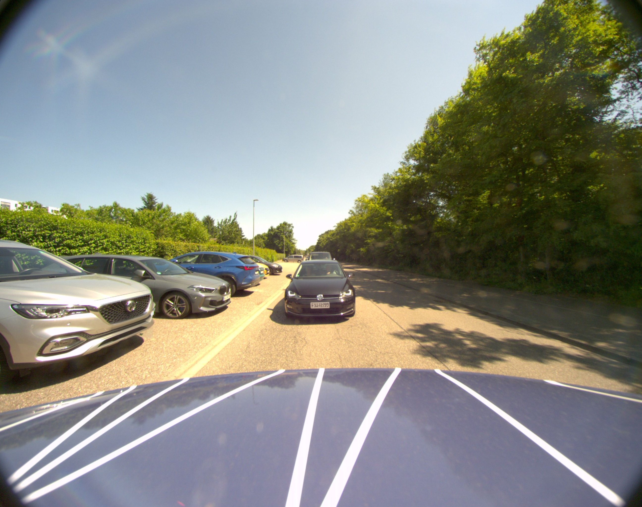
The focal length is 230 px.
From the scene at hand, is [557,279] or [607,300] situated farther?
[557,279]

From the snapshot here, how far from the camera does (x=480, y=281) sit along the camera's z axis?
45.6 ft

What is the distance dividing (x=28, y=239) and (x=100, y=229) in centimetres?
255

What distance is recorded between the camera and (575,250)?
328 inches

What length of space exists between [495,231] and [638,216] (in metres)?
5.78

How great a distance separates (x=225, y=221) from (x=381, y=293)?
24.7 metres

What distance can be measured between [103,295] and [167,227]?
13.7 meters

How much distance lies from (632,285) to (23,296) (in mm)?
14976

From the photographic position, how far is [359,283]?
14.2m

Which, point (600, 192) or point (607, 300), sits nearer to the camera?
point (600, 192)

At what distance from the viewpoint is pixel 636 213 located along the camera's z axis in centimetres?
560

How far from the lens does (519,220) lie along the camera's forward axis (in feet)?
36.2

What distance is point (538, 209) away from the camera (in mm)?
9365

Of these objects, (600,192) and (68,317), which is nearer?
(68,317)

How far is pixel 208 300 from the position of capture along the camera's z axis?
5.39 meters

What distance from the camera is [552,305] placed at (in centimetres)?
790

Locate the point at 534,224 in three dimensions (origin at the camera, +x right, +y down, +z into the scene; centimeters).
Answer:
(936, -138, 994)

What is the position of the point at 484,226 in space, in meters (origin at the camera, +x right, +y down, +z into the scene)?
(8.32, -1.52, 11.57)

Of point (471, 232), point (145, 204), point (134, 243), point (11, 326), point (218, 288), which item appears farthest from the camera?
point (145, 204)

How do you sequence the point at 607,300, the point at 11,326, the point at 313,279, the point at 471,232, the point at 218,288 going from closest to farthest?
1. the point at 11,326
2. the point at 218,288
3. the point at 313,279
4. the point at 607,300
5. the point at 471,232

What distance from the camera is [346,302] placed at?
5279 millimetres

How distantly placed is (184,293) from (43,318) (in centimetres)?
276

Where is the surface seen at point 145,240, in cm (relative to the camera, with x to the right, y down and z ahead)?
(-852, -72, 1083)
